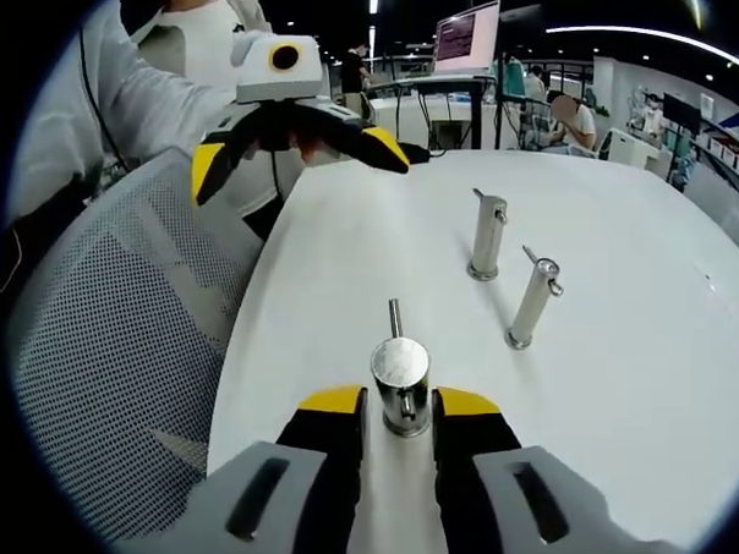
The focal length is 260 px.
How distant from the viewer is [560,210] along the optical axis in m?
0.262

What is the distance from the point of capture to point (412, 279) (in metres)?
0.203

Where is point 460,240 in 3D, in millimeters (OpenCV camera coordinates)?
(86, -35, 235)

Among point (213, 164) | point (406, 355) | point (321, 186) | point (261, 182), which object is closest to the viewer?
point (406, 355)

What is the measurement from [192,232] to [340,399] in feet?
0.716

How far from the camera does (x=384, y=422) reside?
122mm

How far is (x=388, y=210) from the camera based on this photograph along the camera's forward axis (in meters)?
0.296

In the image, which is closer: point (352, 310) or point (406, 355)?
point (406, 355)

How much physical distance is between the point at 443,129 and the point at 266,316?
263.2 centimetres

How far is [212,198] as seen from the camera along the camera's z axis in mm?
241

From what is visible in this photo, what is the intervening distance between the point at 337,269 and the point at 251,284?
8.4 centimetres

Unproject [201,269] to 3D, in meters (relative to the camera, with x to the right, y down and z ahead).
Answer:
(-0.161, -0.007, 0.210)

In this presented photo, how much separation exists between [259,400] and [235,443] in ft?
0.111

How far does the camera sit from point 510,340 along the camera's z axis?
0.144 meters

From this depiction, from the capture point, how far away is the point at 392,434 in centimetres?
11.6

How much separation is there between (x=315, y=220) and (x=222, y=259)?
12.0 cm

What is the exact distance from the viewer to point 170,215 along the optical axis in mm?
189

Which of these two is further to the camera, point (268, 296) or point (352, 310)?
point (268, 296)

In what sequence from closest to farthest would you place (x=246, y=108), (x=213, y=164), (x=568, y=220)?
(x=213, y=164), (x=246, y=108), (x=568, y=220)

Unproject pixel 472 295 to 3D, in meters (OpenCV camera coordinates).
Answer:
(0.076, 0.014, 0.181)

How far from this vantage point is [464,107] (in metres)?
1.625

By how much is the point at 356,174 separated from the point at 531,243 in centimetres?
30.2

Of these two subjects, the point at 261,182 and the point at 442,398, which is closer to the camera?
the point at 442,398
